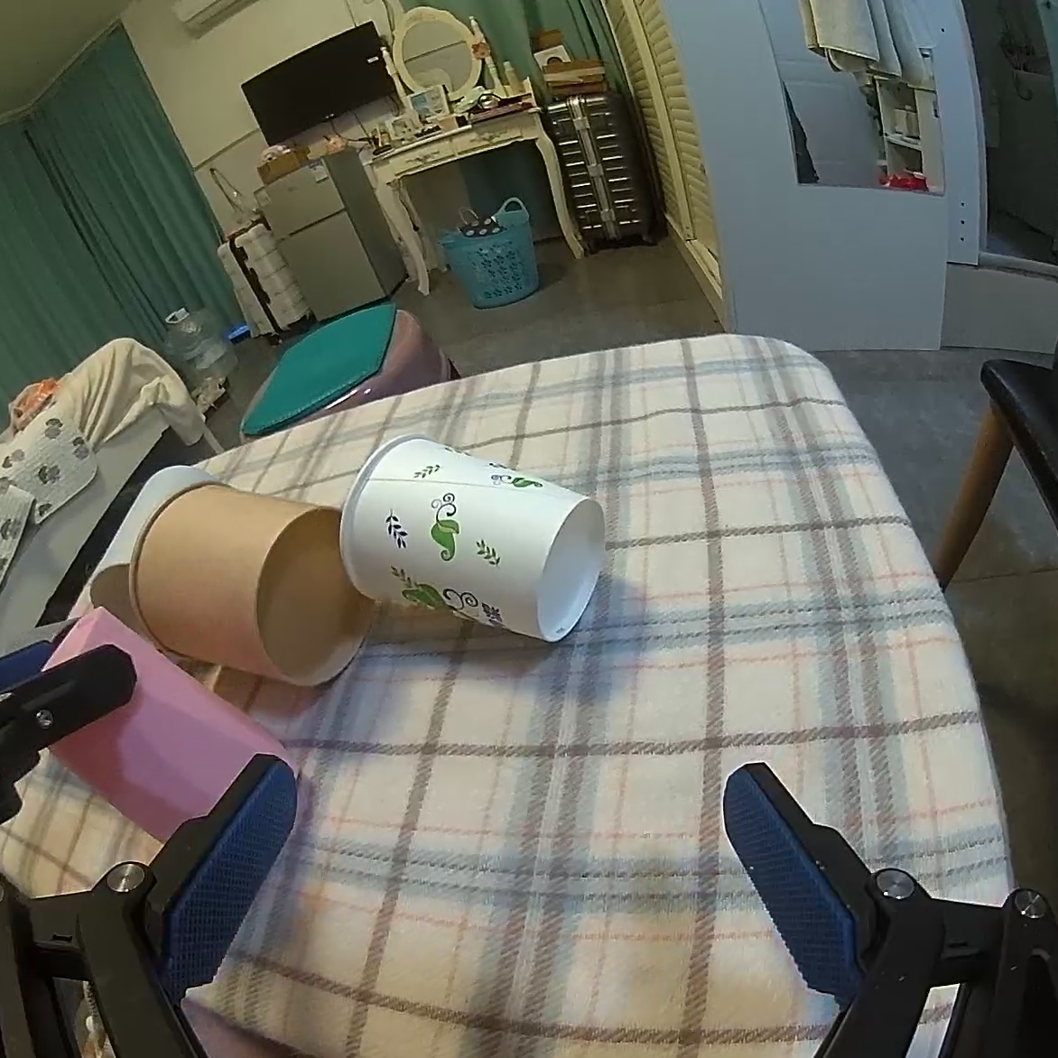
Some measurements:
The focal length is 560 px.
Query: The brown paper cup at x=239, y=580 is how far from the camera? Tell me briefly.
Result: 181 mm or so.
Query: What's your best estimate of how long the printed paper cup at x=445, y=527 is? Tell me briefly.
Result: Maybe 97 mm.
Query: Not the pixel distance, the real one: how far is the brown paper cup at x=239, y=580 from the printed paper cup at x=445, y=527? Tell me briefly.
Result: 76 mm or so.
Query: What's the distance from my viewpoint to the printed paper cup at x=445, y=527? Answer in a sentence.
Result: The depth is 184 mm.
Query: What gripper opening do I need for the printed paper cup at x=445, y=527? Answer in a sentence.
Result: My estimate is 55 mm.
